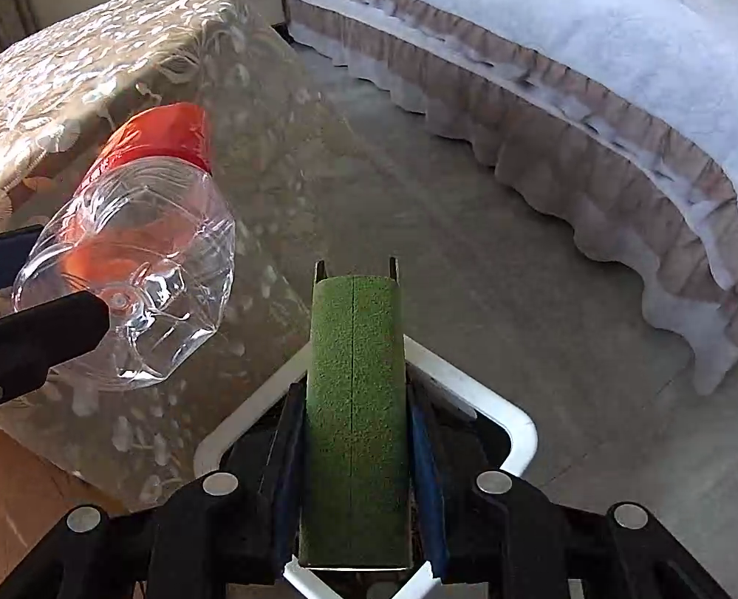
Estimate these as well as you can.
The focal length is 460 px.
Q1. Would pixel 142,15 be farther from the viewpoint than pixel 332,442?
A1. Yes.

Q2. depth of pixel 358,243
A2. 86.8 cm.

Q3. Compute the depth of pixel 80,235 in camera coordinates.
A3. 11.1 cm.

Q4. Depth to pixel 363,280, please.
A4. 12.3 cm.

